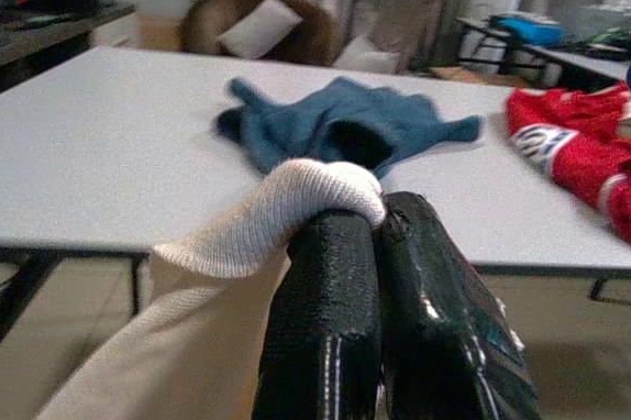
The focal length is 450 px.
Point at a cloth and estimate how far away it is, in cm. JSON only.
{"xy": [372, 128], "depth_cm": 42.6}
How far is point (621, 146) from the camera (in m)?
0.624
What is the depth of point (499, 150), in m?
0.648
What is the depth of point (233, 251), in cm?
8.6
